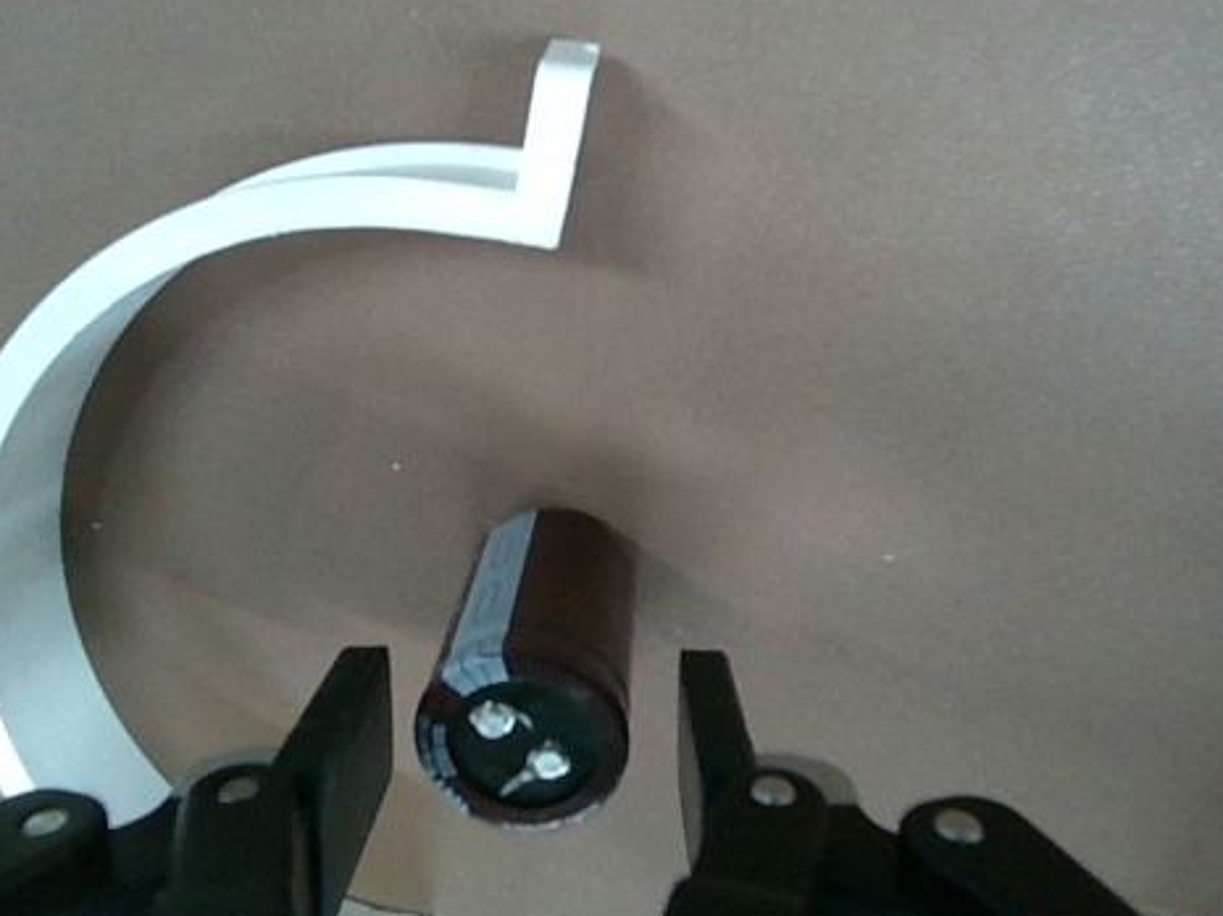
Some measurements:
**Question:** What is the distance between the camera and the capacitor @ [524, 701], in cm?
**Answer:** 13.0

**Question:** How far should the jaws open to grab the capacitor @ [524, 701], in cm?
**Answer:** 2.6

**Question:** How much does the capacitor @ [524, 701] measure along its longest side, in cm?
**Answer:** 4.9

